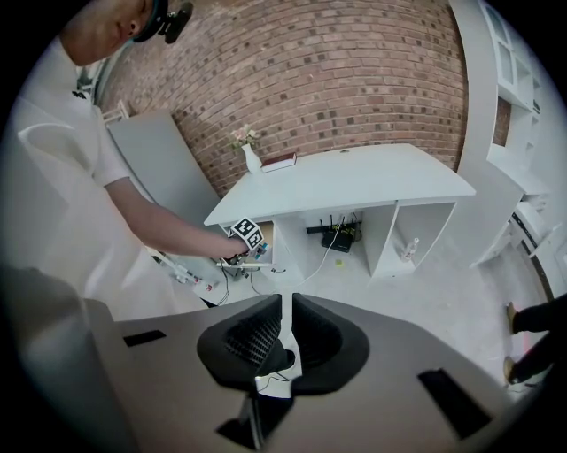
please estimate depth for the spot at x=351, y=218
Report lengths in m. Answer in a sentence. It's 1.179 metres away.
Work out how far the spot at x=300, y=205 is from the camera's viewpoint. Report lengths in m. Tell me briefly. 0.527 metres.
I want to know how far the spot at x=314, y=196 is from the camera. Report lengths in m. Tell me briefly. 0.542 metres, roughly.
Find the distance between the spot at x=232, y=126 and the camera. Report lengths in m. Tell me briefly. 0.863 metres.
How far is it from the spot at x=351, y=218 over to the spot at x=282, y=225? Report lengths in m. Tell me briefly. Straight line: 0.822 metres.
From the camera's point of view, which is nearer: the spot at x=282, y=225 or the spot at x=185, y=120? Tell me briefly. Closer: the spot at x=282, y=225
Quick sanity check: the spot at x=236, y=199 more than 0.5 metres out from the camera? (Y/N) Y
